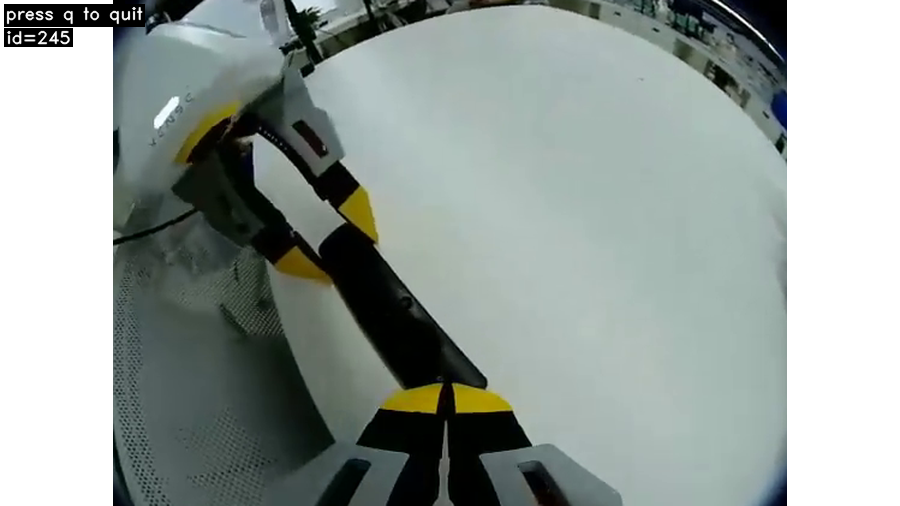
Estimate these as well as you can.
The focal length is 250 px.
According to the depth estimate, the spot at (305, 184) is 233 millimetres from the camera.
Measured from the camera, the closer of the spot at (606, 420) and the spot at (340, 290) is the spot at (606, 420).
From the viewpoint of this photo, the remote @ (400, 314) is 151 millimetres away.
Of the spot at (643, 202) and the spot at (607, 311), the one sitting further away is the spot at (643, 202).
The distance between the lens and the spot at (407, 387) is 131 millimetres.
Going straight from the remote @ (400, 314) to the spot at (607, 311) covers 131 millimetres.
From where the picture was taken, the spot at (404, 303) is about 154 millimetres away.
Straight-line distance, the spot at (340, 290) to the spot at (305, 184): 145 millimetres.
